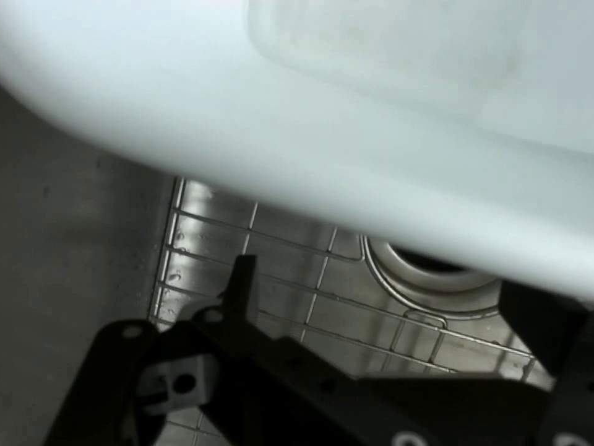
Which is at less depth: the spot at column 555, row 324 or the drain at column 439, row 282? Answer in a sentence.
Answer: In the depth comparison of the spot at column 555, row 324 and the drain at column 439, row 282, the closer one is the spot at column 555, row 324.
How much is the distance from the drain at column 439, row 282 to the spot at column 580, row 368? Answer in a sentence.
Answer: The distance separating the drain at column 439, row 282 and the spot at column 580, row 368 is roughly 259 millimeters.
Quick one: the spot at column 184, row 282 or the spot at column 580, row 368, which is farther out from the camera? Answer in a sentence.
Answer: Between the spot at column 580, row 368 and the spot at column 184, row 282, the greater distance from the camera belongs to the spot at column 184, row 282.
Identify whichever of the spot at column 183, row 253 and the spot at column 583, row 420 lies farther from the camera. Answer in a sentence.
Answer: Looking at the spot at column 183, row 253 and the spot at column 583, row 420, the one further back is the spot at column 183, row 253.
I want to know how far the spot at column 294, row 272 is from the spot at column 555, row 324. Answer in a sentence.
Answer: distance from the spot at column 294, row 272 to the spot at column 555, row 324 is roughly 235 millimeters
